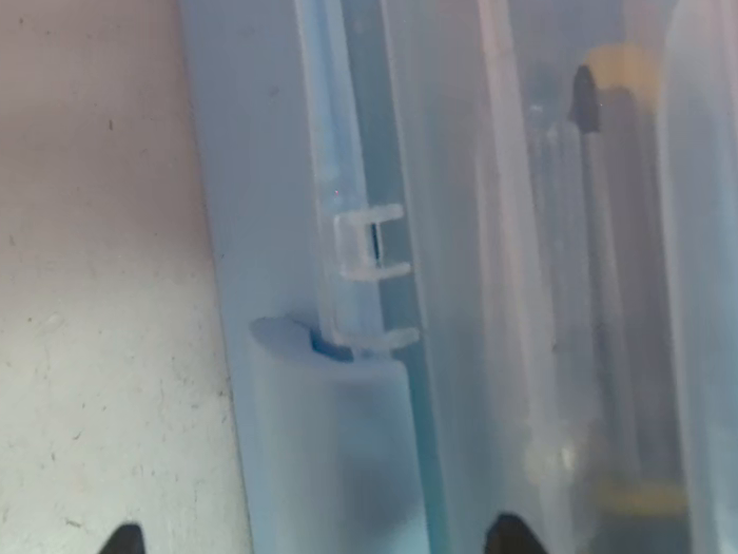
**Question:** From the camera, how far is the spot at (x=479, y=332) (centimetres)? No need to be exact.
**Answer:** ~11 centimetres.

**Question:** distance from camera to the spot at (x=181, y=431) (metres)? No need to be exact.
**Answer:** ~0.18 metres.

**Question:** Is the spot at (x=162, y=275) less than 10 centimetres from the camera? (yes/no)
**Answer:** No.

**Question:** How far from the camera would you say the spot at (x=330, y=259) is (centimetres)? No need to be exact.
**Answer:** ~12 centimetres.

